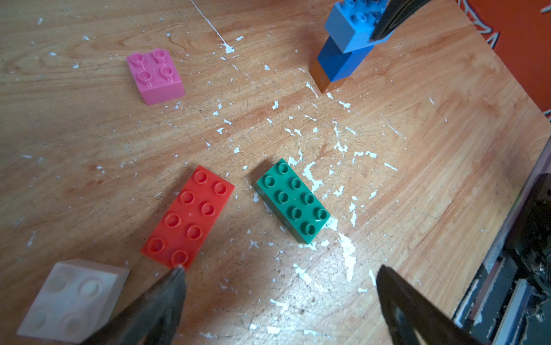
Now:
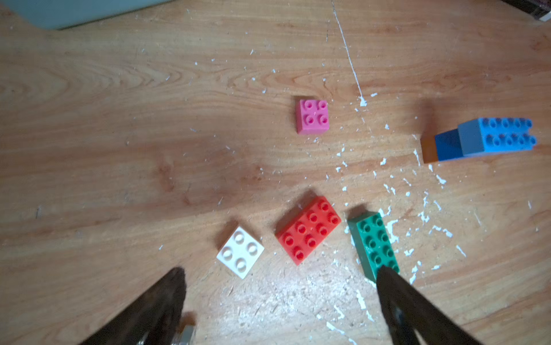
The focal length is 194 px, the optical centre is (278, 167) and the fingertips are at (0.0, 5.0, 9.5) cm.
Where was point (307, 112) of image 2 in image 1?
[140, 68]
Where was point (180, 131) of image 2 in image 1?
out of view
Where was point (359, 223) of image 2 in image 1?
[260, 180]
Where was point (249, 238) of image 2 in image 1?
[85, 273]
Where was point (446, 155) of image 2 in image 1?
[333, 68]
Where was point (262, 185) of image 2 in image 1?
[107, 188]
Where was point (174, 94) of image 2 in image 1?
out of view
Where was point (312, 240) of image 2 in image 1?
[194, 229]
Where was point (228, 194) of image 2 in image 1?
[46, 223]
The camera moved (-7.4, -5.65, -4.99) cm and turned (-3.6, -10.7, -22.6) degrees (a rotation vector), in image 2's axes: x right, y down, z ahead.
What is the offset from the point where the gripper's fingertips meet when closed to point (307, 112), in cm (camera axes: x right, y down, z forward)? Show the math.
Match in image 1: (140, 68)
Lens distortion: small
Corrected for the turn = (140, 68) rotated by (3.6, 10.7, 22.6) degrees = (230, 25)
Shift in y = 25 - 112 = -87 px
Pixels from centre = 25 - 167 = -142 px
Depth = (focal length · move down - pixels from centre · move ahead) / shift = (194 · (-5.65) - (-142) · (-4.99)) / (-87) = (-1096.1 - 708.58) / (-87) = -1804.68 / (-87) = 20.7 cm
Right of the camera ≈ 3.2 cm
Down from the camera ≈ -5.5 cm
From the fingertips = (right, down, depth) - fingertips = (3.2, -5.5, 20.7) - (0.0, 5.0, 9.5) = (3.2, -10.5, 11.2) cm
Between the fingers? no
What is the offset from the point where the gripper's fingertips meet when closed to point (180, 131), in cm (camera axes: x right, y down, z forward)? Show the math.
Match in image 1: out of view, so can't triangulate
Estimated depth ≈ 19.9 cm
Right of the camera ≈ -10.1 cm
Down from the camera ≈ -3.5 cm
From the fingertips = (right, down, depth) - fingertips = (-10.1, -3.5, 19.9) - (0.0, 5.0, 9.5) = (-10.1, -8.5, 10.4) cm
Between the fingers? no
